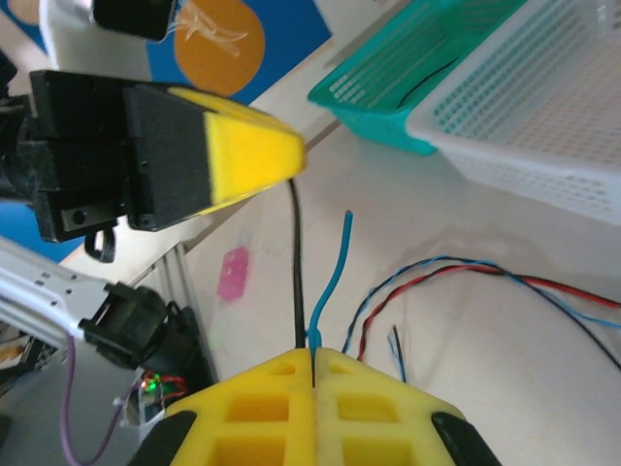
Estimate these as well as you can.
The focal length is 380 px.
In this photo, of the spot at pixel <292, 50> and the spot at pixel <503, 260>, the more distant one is the spot at pixel <292, 50>.
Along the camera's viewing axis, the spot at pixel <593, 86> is 45.6 centimeters out.
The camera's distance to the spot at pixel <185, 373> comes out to 49.5 centimeters.
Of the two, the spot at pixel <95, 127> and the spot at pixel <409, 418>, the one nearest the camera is the spot at pixel <409, 418>.
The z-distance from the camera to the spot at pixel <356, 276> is 46.9 centimeters.
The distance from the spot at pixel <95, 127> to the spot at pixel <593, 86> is 54.3 centimeters.
